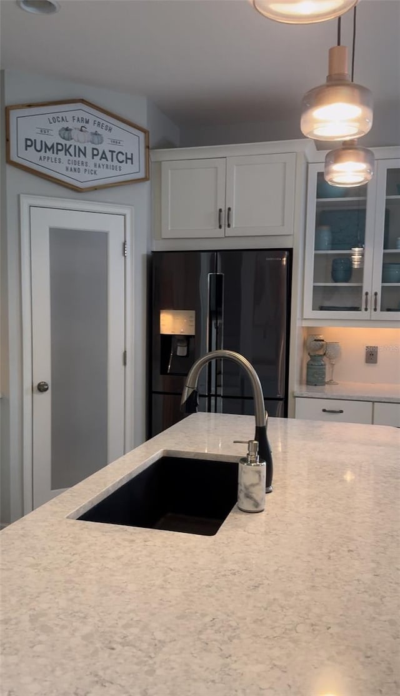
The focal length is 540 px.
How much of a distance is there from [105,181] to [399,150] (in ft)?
6.04

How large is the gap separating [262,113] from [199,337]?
1627mm

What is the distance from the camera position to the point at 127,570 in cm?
102

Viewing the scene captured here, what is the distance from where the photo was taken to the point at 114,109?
3.36m

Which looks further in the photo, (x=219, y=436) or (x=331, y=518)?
(x=219, y=436)

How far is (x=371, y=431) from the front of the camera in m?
2.14

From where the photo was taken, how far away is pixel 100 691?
2.30ft

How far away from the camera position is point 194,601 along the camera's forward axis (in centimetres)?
91

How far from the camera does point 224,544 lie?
114 centimetres

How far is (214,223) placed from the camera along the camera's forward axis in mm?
3463

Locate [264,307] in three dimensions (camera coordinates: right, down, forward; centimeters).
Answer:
(39, -25, 329)

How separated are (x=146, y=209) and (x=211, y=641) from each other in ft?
9.98

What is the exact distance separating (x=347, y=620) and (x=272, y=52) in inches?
106

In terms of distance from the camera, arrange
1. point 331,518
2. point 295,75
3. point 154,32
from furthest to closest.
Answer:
point 295,75 > point 154,32 > point 331,518

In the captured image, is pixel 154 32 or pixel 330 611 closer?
pixel 330 611

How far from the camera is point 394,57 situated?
9.27 feet

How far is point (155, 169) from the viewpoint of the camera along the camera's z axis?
11.7ft

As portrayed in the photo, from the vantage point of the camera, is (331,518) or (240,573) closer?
(240,573)

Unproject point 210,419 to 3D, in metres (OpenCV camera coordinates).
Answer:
(0.04, 0.31, 2.34)

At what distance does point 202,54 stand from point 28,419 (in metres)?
2.23

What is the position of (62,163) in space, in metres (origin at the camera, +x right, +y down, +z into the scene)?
(-0.81, -1.09, 3.19)

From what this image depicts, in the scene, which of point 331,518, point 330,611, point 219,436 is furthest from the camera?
point 219,436

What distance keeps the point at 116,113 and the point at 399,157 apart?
5.89 ft
